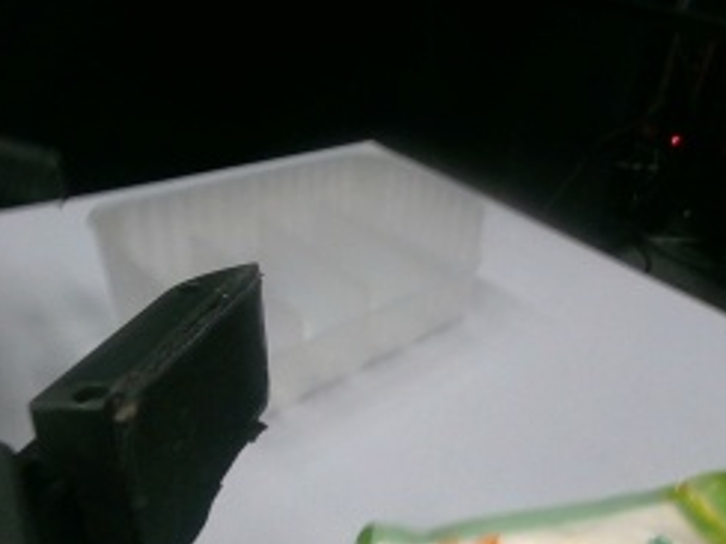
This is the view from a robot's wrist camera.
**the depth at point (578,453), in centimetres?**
Roughly 38 centimeters.

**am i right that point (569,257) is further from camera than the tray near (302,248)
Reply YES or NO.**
YES.

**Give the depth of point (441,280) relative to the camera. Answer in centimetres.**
44 centimeters from the camera.

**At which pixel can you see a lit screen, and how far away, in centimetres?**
No lit screen in view, so I can't say.

